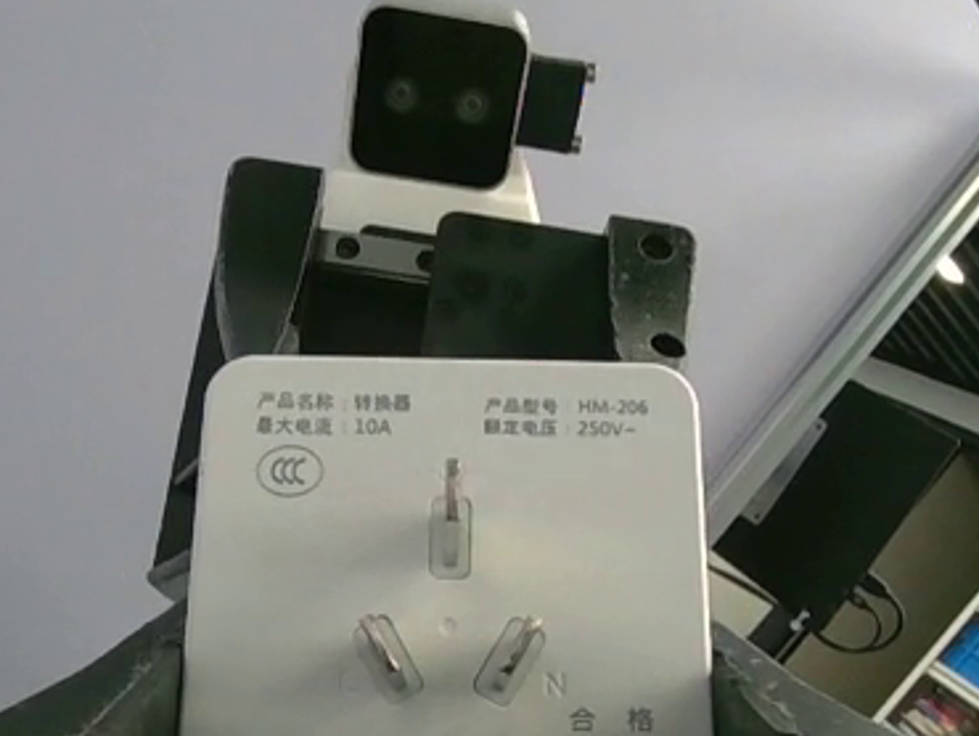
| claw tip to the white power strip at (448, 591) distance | 3.1 centimetres |
